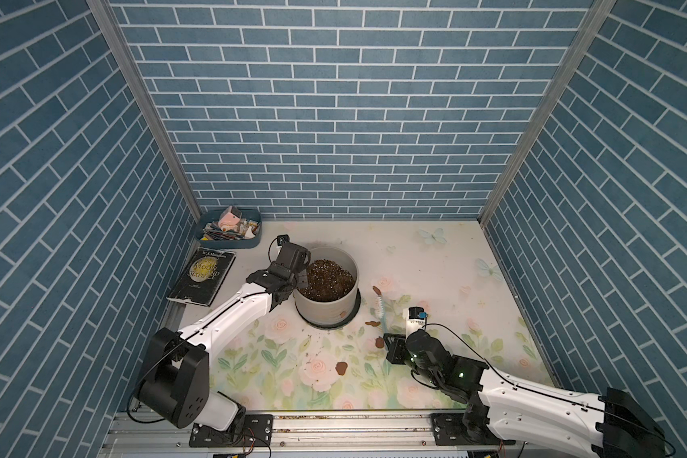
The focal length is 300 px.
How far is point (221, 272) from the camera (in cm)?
103.9
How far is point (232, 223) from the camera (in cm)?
113.4
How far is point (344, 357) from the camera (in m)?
0.874
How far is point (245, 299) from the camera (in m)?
0.553
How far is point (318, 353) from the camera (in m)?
0.881
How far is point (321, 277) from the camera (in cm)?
93.1
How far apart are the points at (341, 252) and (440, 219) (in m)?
0.590
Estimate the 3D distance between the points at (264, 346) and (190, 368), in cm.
49.5
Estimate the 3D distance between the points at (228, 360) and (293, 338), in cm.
19.5
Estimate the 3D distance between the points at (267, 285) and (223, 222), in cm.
62.3
